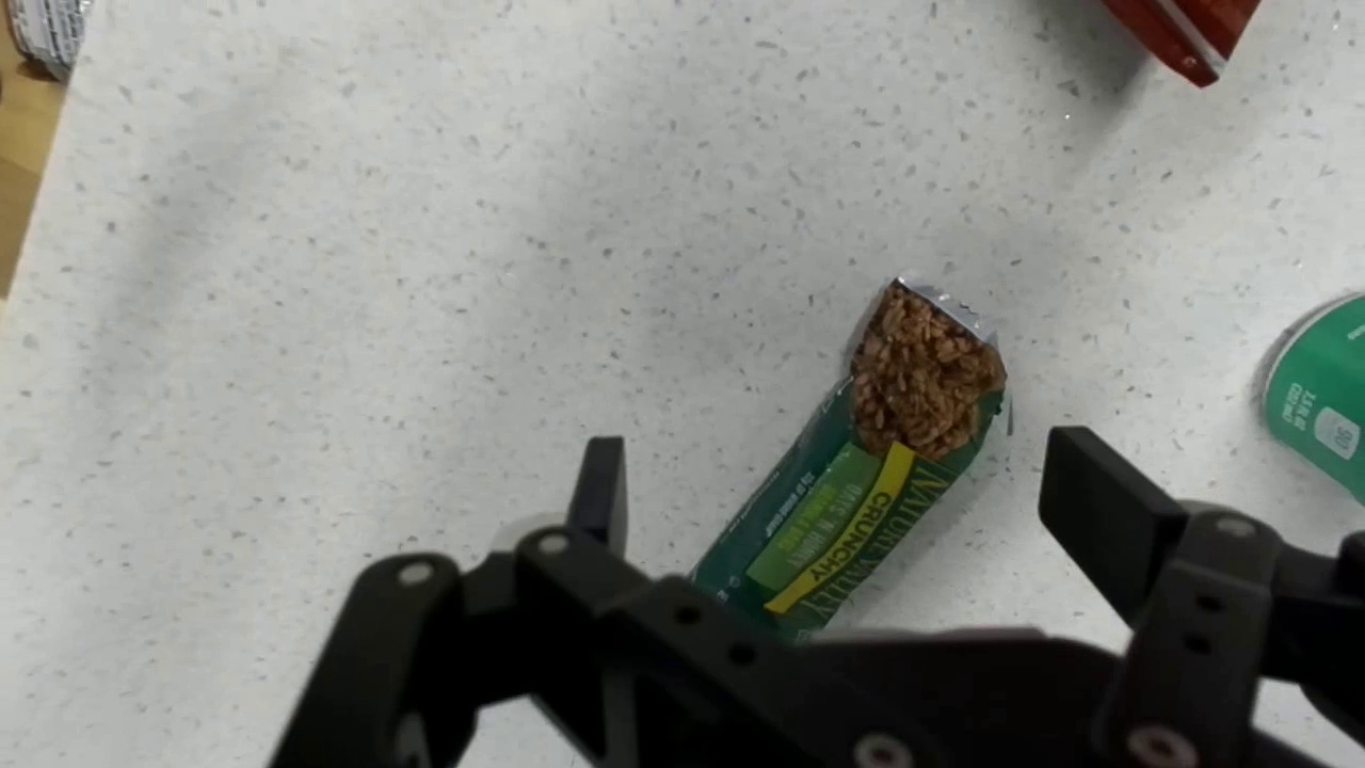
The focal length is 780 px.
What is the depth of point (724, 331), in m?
0.22
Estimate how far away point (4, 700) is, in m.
0.26
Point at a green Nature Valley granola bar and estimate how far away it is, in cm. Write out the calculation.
Pixel: (883, 449)
Edge pixels: (804, 428), (926, 511)
Size in pixels = √((926 - 804)² + (511 - 428)²) = 148 px
True size ≈ 4.2 cm
Distance = focal length · true size / size in pixels = 780 · 4.2 / 148 = 22.1 cm
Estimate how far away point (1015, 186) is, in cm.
20.8
